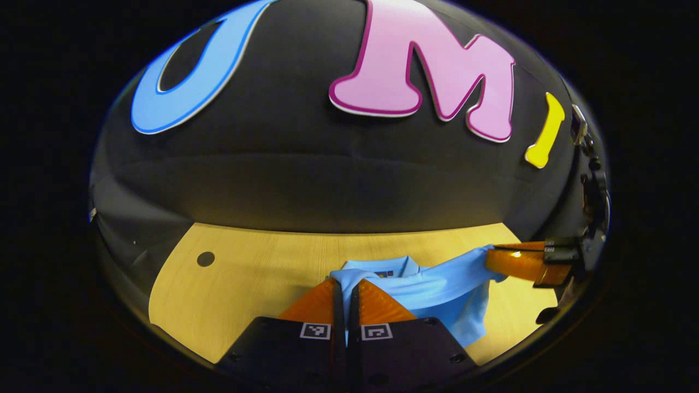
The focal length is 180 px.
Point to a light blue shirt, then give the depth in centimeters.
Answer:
(437, 295), 15.3 centimeters

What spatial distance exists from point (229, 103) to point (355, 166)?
0.672 ft

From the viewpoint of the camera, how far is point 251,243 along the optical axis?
0.374 meters

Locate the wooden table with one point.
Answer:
[246, 273]

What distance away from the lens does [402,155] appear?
23.6 centimetres

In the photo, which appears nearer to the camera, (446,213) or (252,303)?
(252,303)

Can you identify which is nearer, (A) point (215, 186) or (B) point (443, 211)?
(A) point (215, 186)

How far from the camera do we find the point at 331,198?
29.7 cm

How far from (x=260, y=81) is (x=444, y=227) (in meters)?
0.521

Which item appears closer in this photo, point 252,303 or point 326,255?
point 252,303

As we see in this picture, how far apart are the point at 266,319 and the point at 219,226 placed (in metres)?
0.475

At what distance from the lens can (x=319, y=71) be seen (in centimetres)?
14.0

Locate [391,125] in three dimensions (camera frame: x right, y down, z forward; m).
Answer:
(0.055, -0.109, 0.201)

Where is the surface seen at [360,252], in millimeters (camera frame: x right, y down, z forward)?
(27, 135, 385)

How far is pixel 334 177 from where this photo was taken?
0.260m

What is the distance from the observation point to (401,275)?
12.85 inches

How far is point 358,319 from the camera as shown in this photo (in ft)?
0.245

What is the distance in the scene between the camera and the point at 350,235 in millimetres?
428

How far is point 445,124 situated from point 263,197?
1.051 ft
